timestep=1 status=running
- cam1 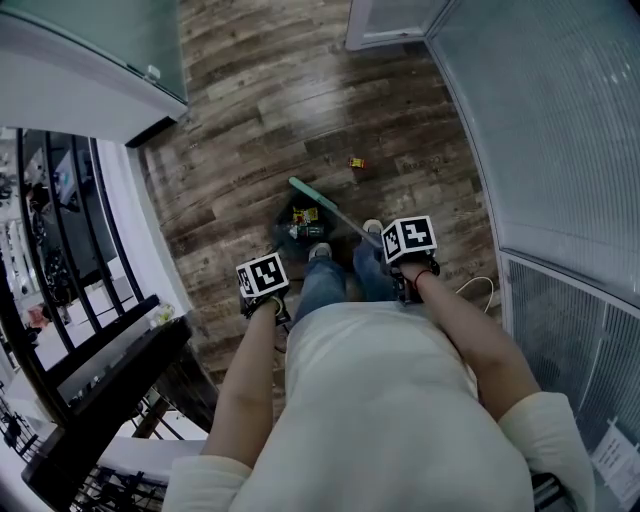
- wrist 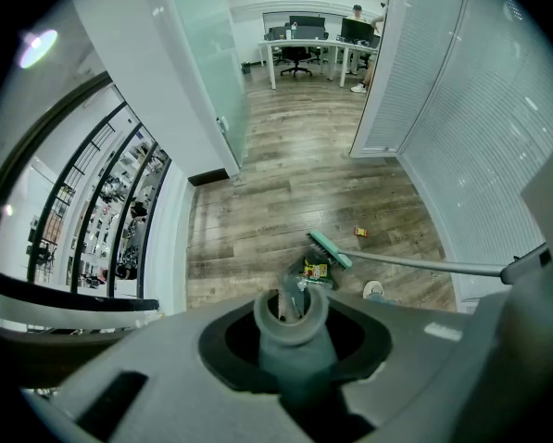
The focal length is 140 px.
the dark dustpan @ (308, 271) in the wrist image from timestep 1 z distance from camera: 64.3 cm
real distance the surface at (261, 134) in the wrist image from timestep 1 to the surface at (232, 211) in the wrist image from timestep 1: 80.7 cm
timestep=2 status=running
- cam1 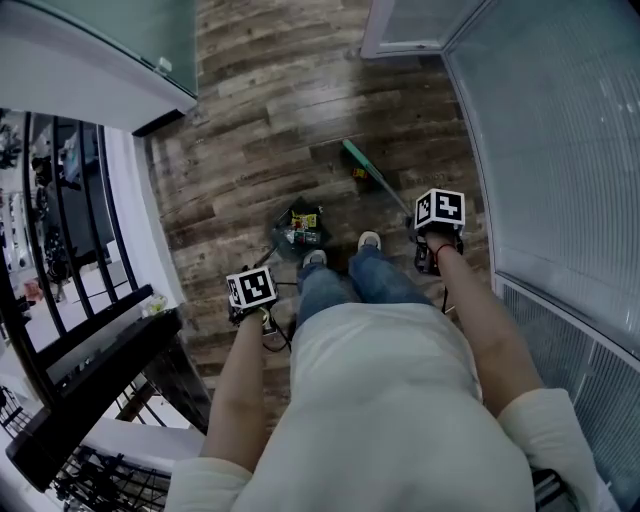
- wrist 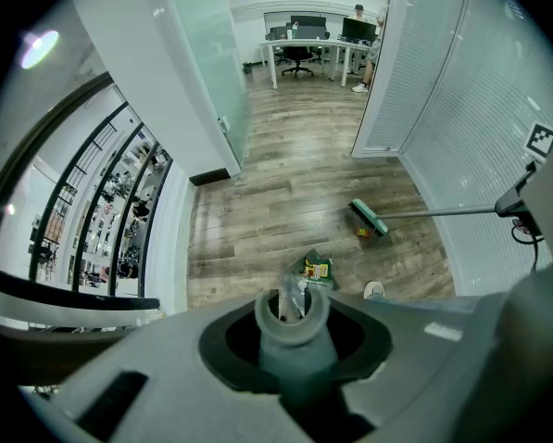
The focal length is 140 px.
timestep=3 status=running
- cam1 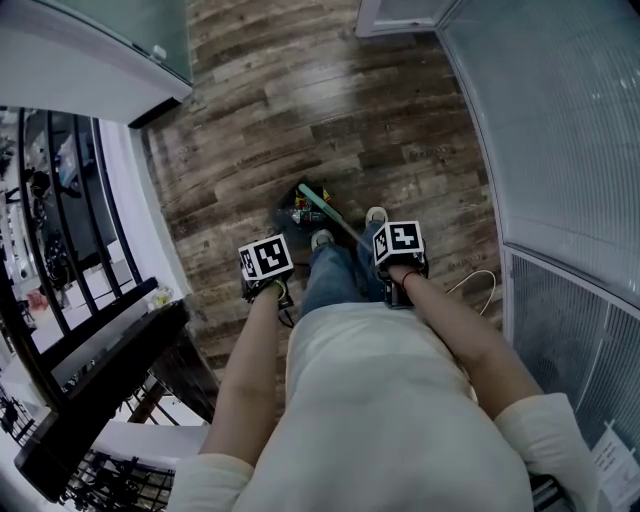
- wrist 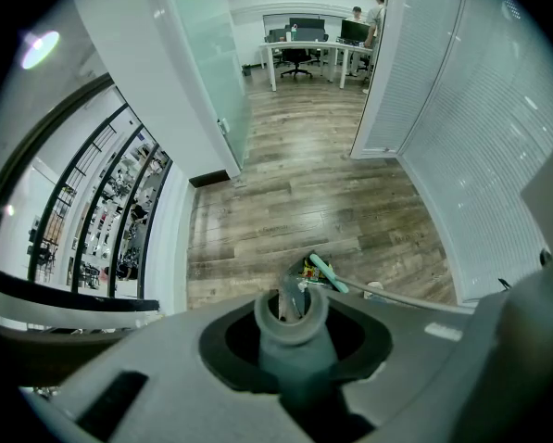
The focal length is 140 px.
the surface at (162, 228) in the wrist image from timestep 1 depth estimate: 78.6 cm
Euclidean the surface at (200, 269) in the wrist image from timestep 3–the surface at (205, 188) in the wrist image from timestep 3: 59.8 cm
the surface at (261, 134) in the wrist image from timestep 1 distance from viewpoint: 117.6 cm
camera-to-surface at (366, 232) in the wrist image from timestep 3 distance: 71.1 cm
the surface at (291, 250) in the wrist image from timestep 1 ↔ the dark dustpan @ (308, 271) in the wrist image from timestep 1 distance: 14.4 cm
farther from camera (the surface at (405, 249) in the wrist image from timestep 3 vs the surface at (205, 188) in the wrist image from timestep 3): the surface at (205, 188) in the wrist image from timestep 3
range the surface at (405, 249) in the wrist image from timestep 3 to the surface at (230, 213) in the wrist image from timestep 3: 110.4 cm
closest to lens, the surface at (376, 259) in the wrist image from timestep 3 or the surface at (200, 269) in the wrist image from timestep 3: the surface at (376, 259) in the wrist image from timestep 3
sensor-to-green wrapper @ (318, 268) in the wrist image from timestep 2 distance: 65.0 cm
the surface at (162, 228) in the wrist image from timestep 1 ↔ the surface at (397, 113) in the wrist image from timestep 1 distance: 171.1 cm
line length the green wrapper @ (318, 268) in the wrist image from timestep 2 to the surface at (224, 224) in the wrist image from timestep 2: 60.1 cm
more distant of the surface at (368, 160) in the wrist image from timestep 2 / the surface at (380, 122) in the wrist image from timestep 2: the surface at (368, 160) in the wrist image from timestep 2
